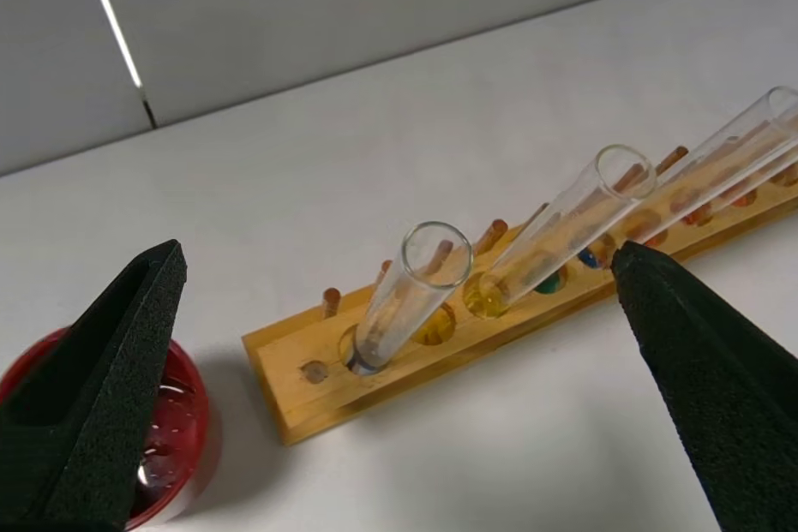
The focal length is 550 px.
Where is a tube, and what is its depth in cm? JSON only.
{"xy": [616, 182], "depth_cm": 15.3}
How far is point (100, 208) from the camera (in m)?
0.34
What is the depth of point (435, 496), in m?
0.29
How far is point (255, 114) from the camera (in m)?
0.37
